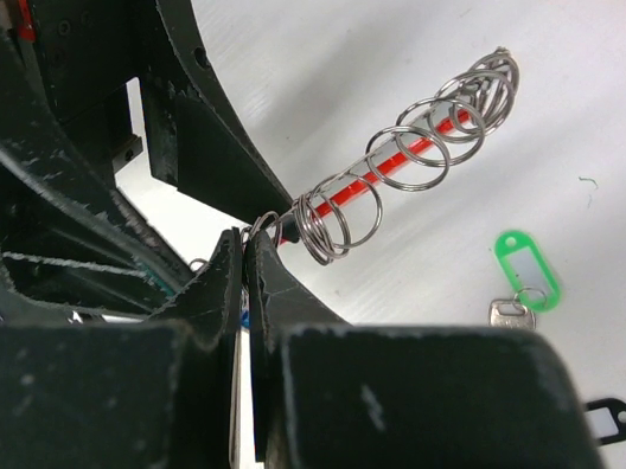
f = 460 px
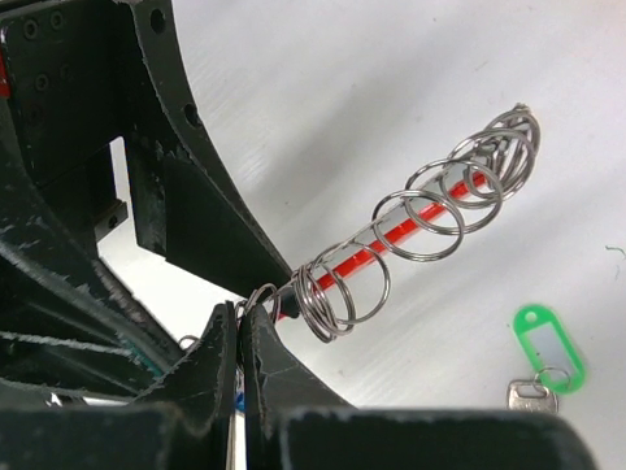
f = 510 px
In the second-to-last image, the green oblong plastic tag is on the right.
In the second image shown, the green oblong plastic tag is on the right.
